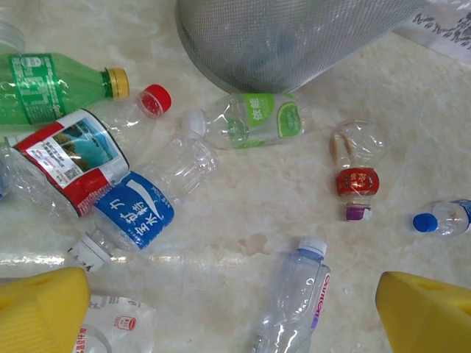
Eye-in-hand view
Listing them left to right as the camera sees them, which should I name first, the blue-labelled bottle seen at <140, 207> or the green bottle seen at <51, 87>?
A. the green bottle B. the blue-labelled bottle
A

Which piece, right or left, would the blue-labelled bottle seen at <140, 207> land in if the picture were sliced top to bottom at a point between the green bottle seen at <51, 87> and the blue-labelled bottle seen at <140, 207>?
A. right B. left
A

